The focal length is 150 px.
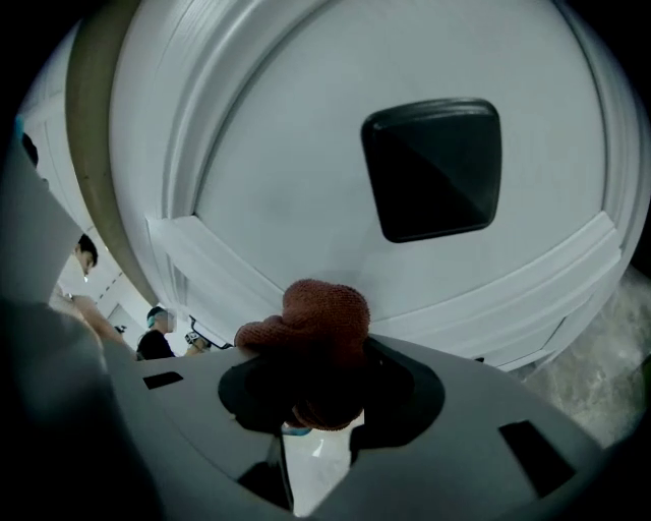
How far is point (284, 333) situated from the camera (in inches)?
3.05

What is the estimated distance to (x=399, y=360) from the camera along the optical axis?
0.209ft

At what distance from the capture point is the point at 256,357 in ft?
0.221

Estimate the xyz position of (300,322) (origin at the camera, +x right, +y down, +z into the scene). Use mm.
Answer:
(-16, 35, 81)

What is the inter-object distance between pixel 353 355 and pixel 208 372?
0.074m

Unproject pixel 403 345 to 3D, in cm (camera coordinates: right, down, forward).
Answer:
(4.3, 5.0, 7.8)

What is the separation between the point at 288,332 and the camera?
7.8cm

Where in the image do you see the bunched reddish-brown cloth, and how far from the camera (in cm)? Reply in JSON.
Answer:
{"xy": [311, 335], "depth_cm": 7.9}

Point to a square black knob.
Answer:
(434, 168)

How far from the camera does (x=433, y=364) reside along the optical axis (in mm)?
57

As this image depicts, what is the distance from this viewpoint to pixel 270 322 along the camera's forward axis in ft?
0.269

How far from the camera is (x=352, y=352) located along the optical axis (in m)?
0.081

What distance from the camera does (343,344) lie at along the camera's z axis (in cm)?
8.2
